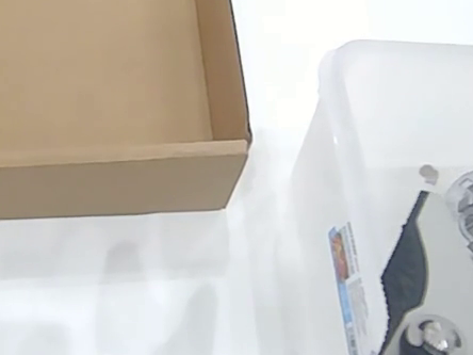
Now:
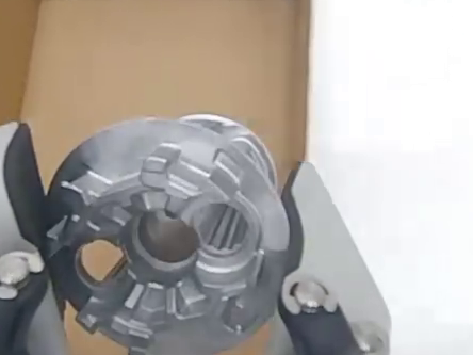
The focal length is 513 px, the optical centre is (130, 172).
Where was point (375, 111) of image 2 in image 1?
out of view
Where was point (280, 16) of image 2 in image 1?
out of view
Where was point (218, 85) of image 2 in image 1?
out of view
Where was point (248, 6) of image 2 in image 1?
out of view
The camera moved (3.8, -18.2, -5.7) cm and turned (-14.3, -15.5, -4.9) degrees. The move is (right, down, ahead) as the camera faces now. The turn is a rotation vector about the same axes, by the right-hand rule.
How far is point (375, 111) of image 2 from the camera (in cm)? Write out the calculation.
Same point in image 1: out of view, so can't triangulate
Depth by eye ≈ 33.8 cm
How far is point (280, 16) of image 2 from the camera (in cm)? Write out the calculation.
Same point in image 1: out of view, so can't triangulate
Depth by eye ≈ 36.3 cm
